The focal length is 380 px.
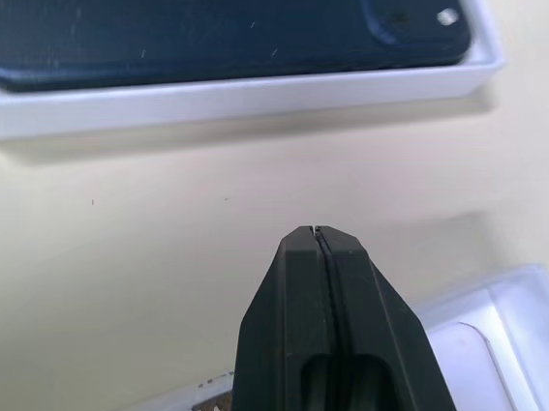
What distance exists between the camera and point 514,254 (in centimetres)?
14.7

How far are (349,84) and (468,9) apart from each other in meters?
0.071

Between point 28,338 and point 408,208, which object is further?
point 408,208

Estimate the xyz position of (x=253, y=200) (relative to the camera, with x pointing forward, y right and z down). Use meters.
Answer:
(0.129, -0.007, -0.002)

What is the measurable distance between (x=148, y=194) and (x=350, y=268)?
74 mm

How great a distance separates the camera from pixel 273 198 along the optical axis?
0.131m

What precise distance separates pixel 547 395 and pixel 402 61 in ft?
0.434

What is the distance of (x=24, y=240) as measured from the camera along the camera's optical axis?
0.111 metres

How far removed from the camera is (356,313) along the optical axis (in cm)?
6.4

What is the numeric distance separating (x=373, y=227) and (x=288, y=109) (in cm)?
5.3

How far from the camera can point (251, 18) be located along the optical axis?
126 mm

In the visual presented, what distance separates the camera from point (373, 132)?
5.81 inches

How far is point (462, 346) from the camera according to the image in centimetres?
13.5

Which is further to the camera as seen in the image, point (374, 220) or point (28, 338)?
point (374, 220)

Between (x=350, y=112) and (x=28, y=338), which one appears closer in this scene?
(x=28, y=338)

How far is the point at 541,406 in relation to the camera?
13.2 cm

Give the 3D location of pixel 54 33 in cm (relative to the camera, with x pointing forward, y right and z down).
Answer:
(10.9, -6.2, -4.9)

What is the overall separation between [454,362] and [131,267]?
0.114 metres

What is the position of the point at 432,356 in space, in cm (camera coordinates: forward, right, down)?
(6.0, 2.5, 2.4)

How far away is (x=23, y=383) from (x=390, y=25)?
0.163 meters

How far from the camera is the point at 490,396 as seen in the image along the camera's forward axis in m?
0.133
